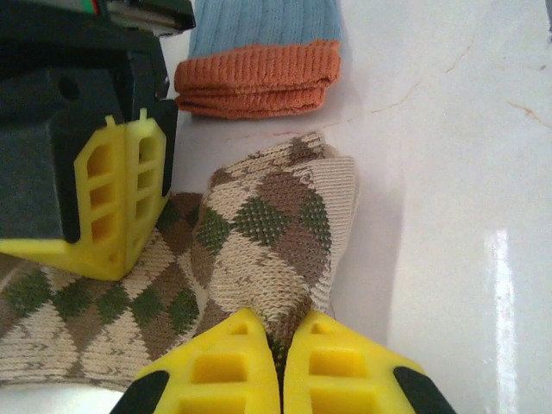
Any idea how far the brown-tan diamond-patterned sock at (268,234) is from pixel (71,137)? About 2.2 in.
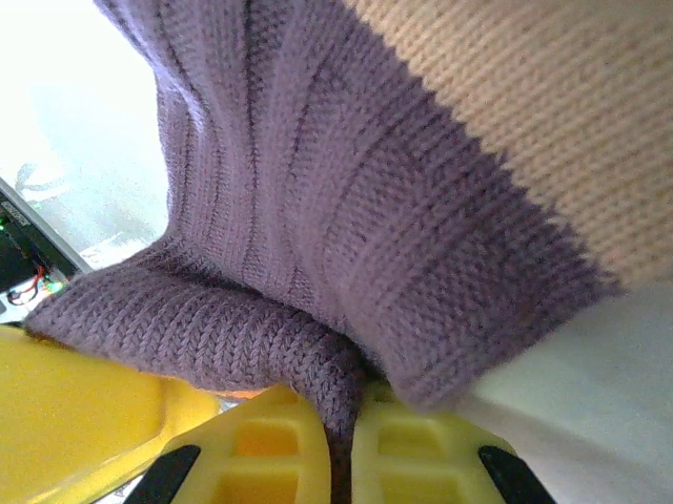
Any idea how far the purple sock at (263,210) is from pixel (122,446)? About 2.4 in.
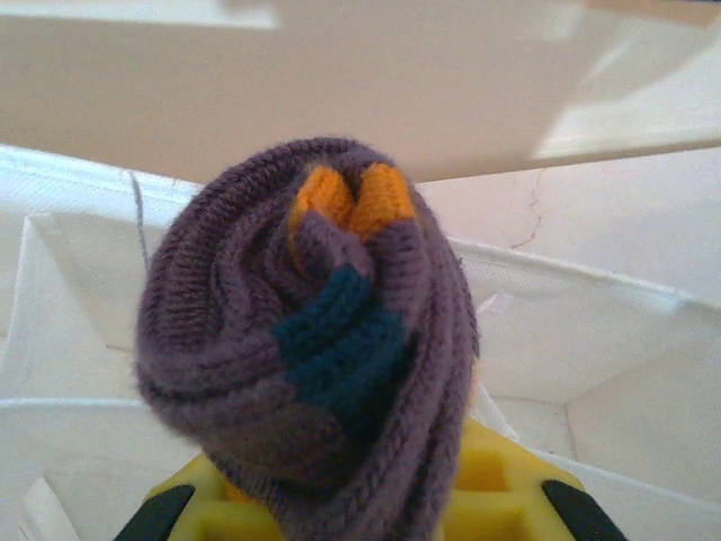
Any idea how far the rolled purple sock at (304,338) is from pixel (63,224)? About 5.5 in.
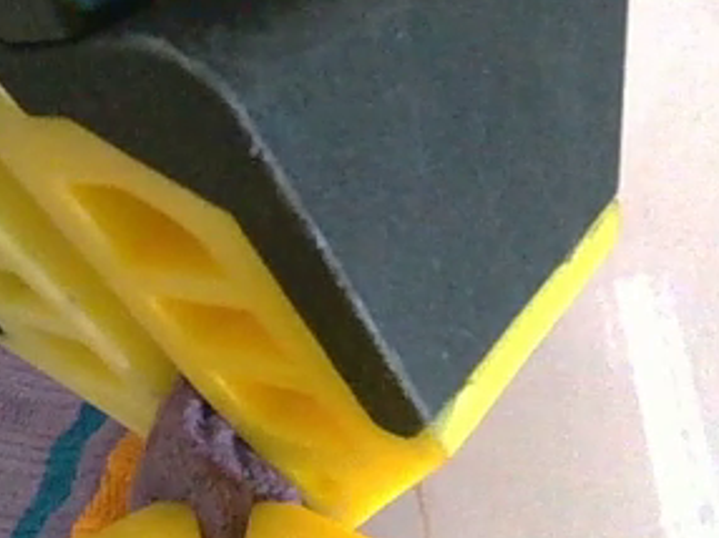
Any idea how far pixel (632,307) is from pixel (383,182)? About 5.0 in.
